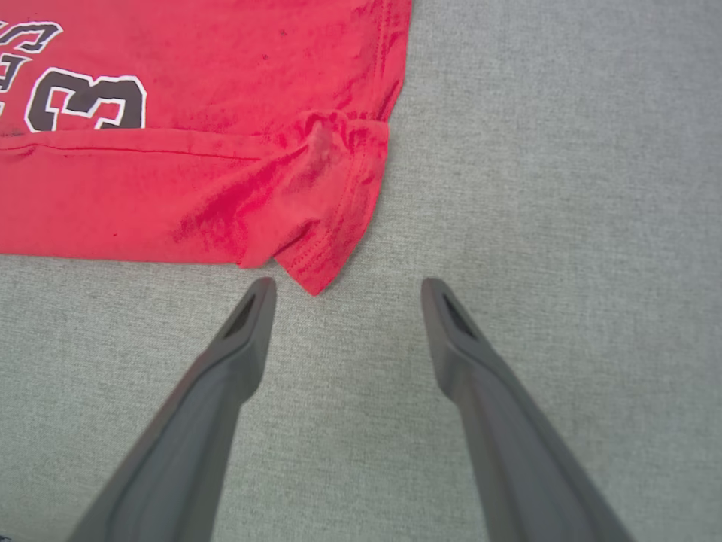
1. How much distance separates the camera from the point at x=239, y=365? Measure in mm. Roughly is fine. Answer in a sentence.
In camera coordinates, the point at x=239, y=365 has a depth of 78 millimetres.
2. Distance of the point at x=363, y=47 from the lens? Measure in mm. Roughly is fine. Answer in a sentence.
Measured from the camera, the point at x=363, y=47 is 204 millimetres away.
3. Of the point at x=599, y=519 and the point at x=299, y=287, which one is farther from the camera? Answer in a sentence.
Out of the point at x=299, y=287 and the point at x=599, y=519, the one further from the camera is the point at x=299, y=287.
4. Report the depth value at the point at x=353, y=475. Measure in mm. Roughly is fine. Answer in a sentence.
From the viewpoint of this photo, the point at x=353, y=475 is 180 millimetres away.
